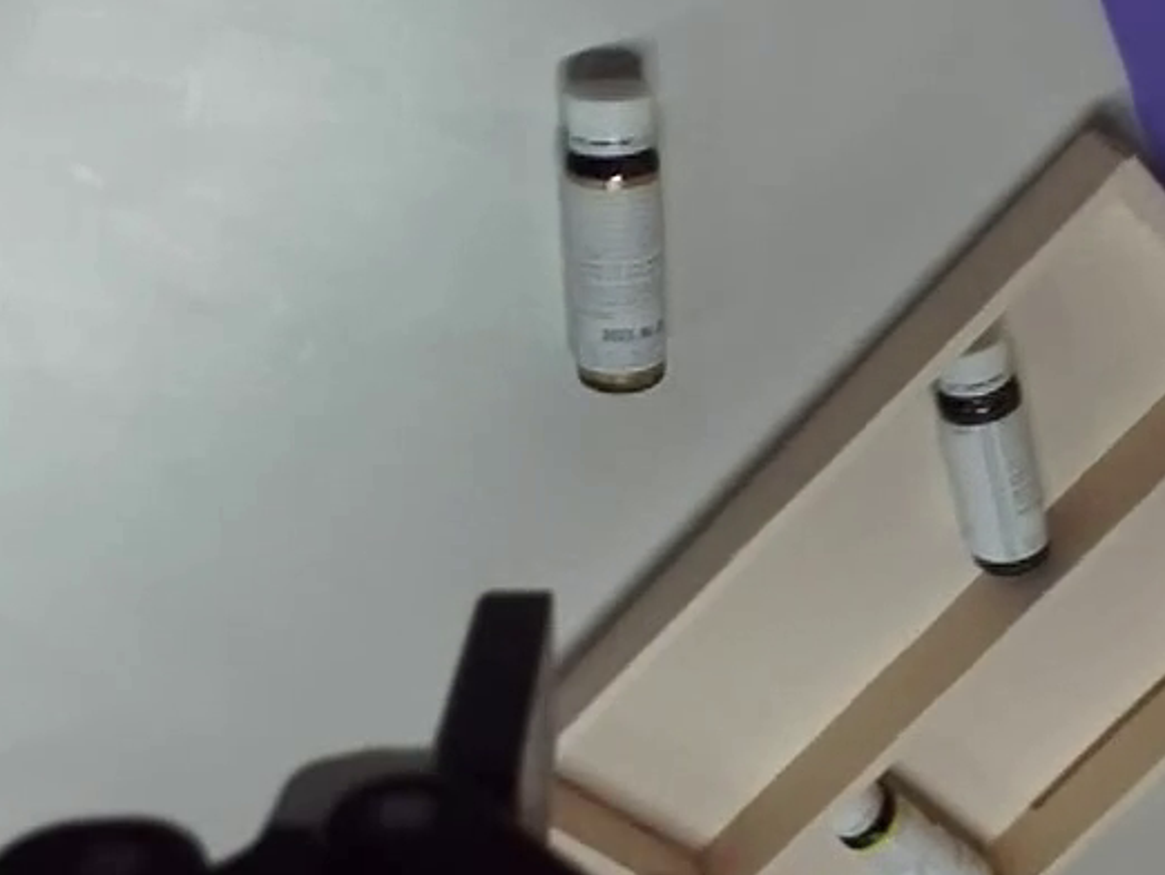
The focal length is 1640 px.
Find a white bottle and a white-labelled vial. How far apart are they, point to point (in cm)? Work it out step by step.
White bottle: pixel (612, 204), depth ~ 41.3 cm
White-labelled vial: pixel (900, 840), depth ~ 54.6 cm
Gap in the image plane ~ 21.0 cm
Depth gap = 54.6 - 41.3 = 13.3 cm
Straight-line distance = sqrt(gap in the image plane**2 + depth gap**2) = sqrt(21.0**2 + 13.3**2) = 24.9 cm
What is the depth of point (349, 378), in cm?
43.4
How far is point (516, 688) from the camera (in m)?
0.136
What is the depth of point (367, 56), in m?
0.397
